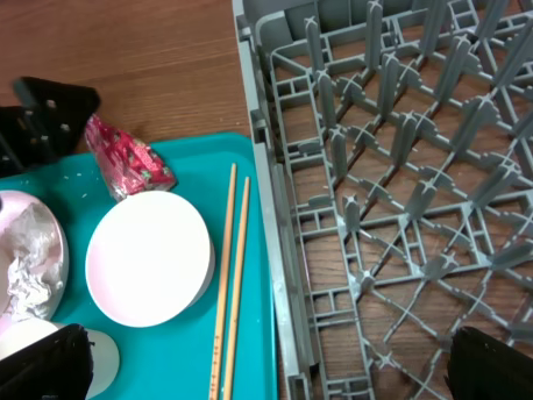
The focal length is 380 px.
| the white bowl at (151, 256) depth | 37 cm |
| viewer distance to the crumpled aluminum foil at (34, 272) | 37 cm |
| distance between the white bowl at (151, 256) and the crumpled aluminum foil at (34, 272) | 12 cm |
